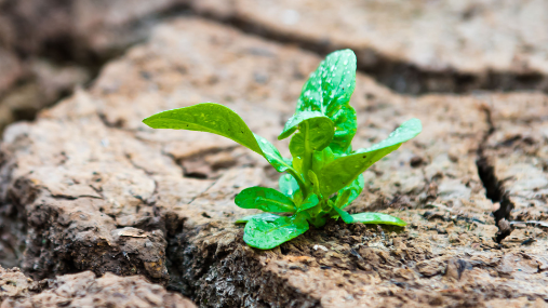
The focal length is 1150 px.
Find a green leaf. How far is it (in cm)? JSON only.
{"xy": [217, 126], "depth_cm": 23.2}
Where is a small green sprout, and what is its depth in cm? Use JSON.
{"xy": [309, 148], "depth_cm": 23.1}
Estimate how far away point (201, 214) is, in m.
0.247
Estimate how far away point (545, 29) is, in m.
0.310
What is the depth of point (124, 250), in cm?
23.9
